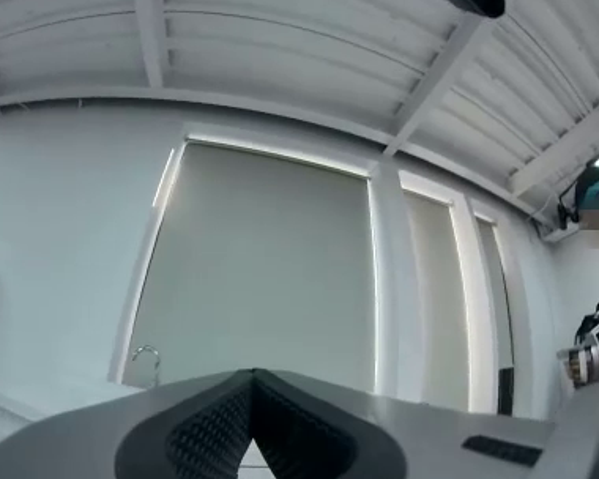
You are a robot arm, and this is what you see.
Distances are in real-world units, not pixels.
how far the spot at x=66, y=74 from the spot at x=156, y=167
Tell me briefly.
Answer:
Around 1376 mm.
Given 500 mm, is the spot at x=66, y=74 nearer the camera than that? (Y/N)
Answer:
N
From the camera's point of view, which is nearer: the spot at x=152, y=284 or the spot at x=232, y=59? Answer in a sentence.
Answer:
It's the spot at x=152, y=284.
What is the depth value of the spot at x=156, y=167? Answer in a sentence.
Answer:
It's 1315 mm away.
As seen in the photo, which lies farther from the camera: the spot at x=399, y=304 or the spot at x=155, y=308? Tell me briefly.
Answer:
Farther: the spot at x=399, y=304
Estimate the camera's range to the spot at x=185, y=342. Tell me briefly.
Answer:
Roughly 1114 mm.
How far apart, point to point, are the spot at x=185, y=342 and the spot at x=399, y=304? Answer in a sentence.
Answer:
It's about 1303 mm.
